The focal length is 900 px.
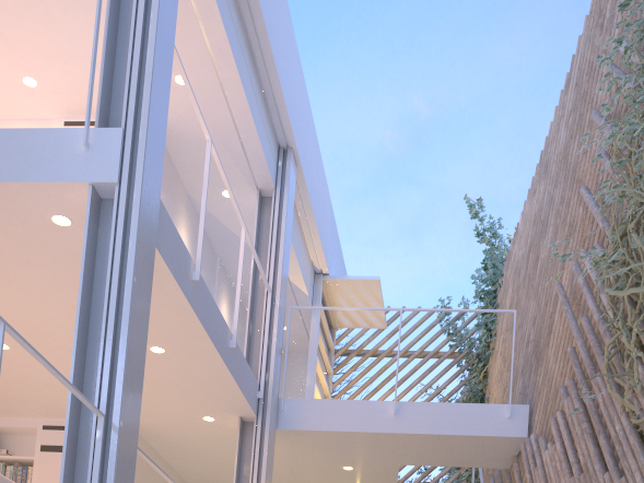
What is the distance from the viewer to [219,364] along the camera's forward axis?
3.97 meters

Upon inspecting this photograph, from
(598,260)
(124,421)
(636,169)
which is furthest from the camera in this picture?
(598,260)

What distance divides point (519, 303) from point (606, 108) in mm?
2322

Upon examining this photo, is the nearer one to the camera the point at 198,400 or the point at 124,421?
the point at 124,421

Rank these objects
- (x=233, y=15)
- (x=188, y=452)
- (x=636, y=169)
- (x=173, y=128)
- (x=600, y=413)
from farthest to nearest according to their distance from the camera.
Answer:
1. (x=188, y=452)
2. (x=173, y=128)
3. (x=233, y=15)
4. (x=600, y=413)
5. (x=636, y=169)

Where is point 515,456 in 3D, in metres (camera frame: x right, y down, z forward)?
(0.98, 0.99, 4.57)

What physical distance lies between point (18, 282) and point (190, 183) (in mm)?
1715

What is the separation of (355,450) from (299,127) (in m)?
1.61

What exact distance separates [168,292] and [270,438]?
1273 mm

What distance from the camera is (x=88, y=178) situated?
2927 millimetres

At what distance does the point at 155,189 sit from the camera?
302 centimetres

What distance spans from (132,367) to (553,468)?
5.65ft

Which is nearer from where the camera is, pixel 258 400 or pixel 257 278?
pixel 258 400

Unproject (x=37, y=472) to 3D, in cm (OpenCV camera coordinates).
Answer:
(-147, 109, 464)

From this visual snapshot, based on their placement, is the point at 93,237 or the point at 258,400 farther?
the point at 258,400

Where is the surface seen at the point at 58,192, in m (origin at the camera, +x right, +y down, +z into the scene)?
(-0.77, -0.12, 2.98)

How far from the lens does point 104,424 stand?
256cm

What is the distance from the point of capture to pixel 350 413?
4.62m

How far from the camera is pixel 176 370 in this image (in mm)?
4079

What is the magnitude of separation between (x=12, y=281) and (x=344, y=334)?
371 centimetres

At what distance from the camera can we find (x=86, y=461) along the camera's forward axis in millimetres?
2592

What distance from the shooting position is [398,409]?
15.1 feet

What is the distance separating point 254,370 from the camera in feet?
15.4
